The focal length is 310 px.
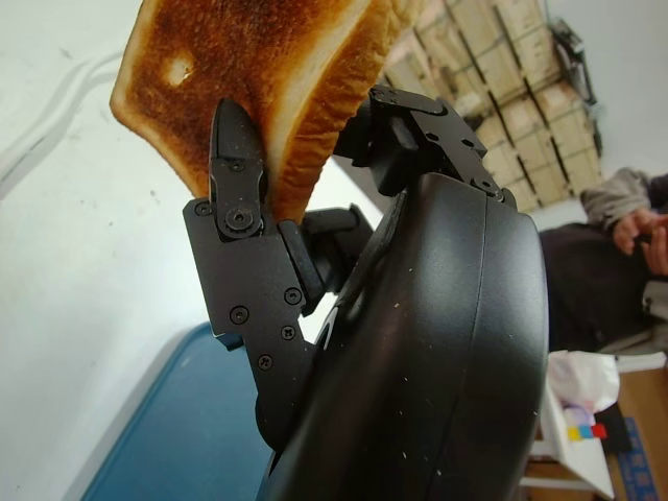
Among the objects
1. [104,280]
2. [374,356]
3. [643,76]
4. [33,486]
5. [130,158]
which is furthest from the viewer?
[643,76]

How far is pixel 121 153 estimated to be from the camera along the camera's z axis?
0.742 feet

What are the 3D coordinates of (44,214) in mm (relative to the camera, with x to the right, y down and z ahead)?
(-161, -17, 179)

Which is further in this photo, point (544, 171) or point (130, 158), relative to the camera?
point (544, 171)

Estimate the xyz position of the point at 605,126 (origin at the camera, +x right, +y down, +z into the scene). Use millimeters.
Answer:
(2166, -899, 2350)

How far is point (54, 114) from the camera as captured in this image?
0.201m

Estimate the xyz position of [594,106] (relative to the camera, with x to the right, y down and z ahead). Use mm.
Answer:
(1991, -1007, 2252)

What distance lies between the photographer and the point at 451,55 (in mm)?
2287

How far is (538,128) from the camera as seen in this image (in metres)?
2.323

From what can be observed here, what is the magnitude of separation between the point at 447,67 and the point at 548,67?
0.665 m

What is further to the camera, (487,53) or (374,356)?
(487,53)

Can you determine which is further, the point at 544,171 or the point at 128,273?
the point at 544,171

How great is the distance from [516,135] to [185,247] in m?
2.830

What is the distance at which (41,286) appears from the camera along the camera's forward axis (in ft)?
0.548

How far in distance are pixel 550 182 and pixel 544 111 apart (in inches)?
22.54

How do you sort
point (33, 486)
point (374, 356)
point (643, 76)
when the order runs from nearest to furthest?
point (374, 356) → point (33, 486) → point (643, 76)

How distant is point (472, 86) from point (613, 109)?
41.35 inches

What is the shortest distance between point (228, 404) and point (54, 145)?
0.665 feet

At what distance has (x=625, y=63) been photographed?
2080 mm

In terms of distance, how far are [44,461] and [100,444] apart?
0.080 ft

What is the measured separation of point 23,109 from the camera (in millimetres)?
189

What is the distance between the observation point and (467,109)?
245.8cm

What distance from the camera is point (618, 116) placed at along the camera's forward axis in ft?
7.511
